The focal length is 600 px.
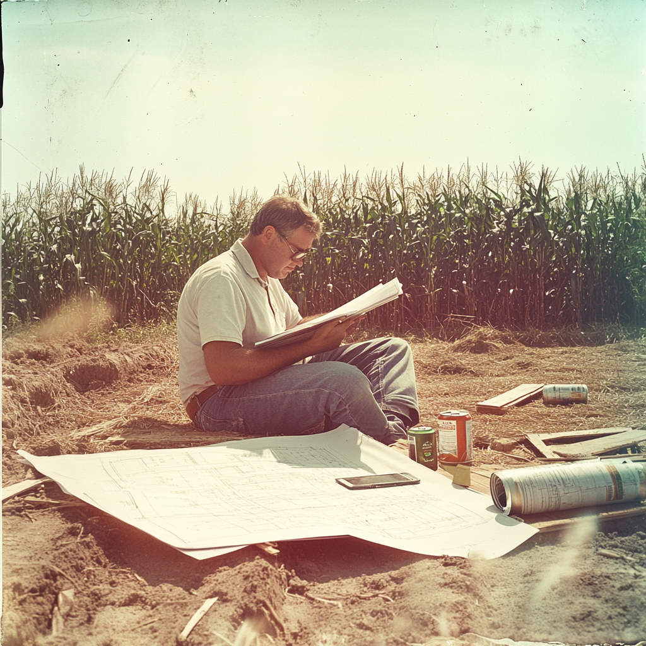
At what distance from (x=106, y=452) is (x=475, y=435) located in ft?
5.48

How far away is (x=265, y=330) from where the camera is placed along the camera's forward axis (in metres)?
2.69

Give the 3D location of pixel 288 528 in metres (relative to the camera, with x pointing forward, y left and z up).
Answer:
(1.49, 0.08, -0.51)

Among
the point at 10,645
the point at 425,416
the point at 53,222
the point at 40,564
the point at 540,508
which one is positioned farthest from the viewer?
the point at 53,222

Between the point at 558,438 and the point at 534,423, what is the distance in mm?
415

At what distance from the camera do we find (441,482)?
1.88 meters

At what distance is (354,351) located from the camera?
9.73 feet

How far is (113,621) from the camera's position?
1.24 m

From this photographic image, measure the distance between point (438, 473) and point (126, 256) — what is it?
5.22 metres

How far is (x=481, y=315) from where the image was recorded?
691cm

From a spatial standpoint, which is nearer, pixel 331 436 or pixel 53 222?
pixel 331 436

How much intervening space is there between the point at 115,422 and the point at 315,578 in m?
2.00

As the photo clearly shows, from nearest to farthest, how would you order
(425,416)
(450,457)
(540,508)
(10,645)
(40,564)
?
(10,645) < (40,564) < (540,508) < (450,457) < (425,416)

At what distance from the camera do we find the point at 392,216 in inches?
274

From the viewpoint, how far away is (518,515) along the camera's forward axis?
1639 millimetres

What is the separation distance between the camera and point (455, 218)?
22.5 feet

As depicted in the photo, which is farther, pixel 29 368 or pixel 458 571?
pixel 29 368

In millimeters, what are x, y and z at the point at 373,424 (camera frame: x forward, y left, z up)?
(2469, -208, -418)

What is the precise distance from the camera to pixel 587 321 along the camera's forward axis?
676 cm

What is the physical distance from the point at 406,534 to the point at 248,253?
158 centimetres

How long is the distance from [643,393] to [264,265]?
9.02 feet

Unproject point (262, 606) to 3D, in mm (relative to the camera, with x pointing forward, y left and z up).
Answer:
(1246, 125, -587)

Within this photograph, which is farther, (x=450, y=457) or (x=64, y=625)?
(x=450, y=457)
